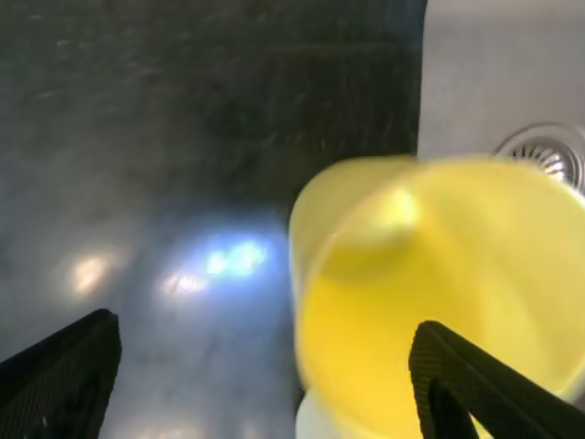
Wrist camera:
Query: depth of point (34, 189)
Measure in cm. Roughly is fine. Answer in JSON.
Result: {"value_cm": 14}
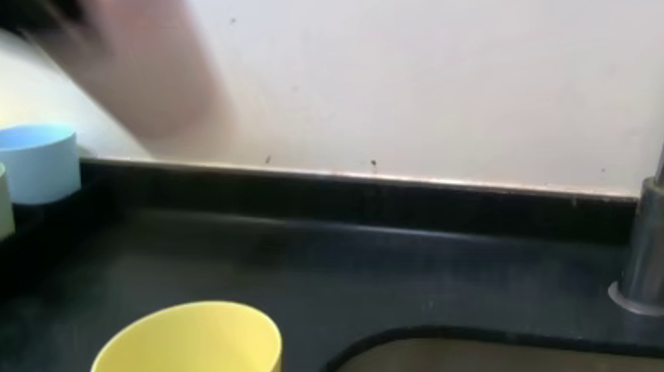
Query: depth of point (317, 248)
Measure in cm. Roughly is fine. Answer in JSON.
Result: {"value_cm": 47}
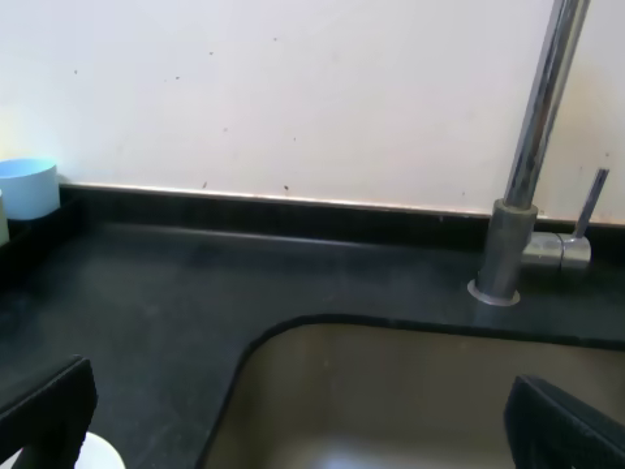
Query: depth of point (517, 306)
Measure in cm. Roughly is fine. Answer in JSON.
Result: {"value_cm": 39}
